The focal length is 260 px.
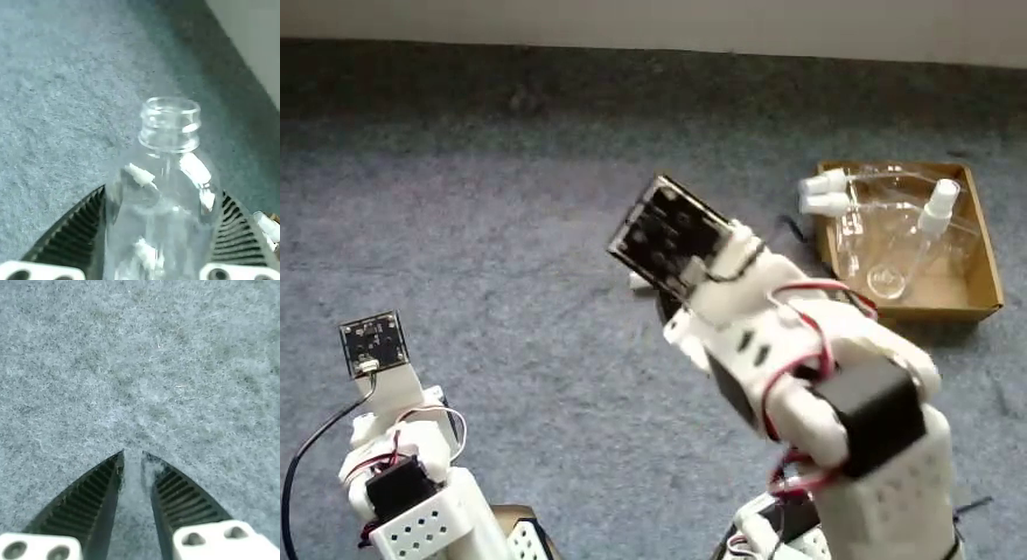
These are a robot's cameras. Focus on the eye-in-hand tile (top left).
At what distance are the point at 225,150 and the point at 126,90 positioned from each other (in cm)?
18.0

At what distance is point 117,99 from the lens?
1.218ft

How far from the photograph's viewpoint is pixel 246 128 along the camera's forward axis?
0.440 m

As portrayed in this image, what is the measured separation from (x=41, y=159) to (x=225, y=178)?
26.0cm

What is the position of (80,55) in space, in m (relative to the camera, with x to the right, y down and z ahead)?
(-0.082, -0.118, 0.372)

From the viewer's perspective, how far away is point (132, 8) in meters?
0.429

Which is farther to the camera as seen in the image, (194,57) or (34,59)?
(194,57)

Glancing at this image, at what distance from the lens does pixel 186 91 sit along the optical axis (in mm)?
419

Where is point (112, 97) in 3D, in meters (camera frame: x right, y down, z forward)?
(-0.038, -0.059, 0.370)

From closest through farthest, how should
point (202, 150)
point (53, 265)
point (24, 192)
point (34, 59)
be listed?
point (53, 265) → point (24, 192) → point (34, 59) → point (202, 150)

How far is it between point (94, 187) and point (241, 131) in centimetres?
26.1

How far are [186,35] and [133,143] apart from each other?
0.751 feet

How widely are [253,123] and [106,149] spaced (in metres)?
0.266

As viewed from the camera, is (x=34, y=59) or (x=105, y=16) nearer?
(x=34, y=59)

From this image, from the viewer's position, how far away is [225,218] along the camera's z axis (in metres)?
0.101

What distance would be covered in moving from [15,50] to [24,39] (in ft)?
0.065

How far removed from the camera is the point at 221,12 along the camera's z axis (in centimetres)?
48.4

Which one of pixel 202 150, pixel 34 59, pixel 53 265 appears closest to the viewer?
pixel 53 265

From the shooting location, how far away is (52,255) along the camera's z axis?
0.081 meters

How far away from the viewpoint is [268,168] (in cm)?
43.0

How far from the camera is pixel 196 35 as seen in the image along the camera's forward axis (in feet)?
1.516

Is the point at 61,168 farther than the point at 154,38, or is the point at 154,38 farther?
the point at 154,38

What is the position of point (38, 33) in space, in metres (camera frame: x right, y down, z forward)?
(-0.135, -0.143, 0.361)
